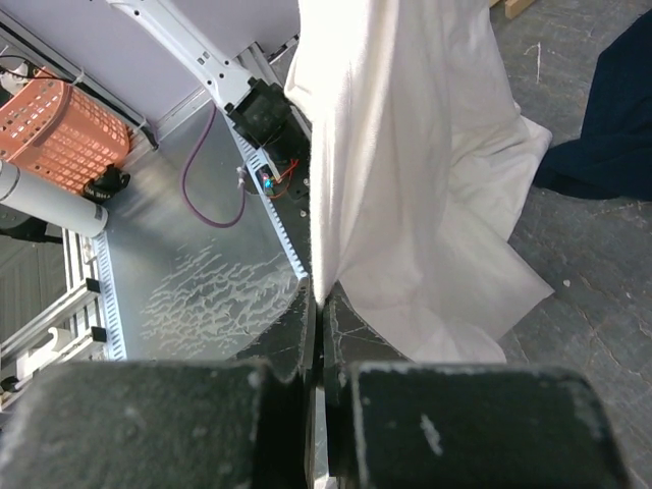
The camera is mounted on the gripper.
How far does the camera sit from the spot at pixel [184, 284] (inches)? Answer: 26.4 inches
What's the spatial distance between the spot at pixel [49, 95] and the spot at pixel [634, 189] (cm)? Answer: 97.6 centimetres
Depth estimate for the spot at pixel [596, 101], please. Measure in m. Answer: 0.481 metres
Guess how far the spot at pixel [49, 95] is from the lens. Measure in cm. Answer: 78.0 centimetres
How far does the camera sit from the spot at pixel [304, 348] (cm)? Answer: 8.5 centimetres
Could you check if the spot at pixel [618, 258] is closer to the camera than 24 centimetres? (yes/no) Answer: No
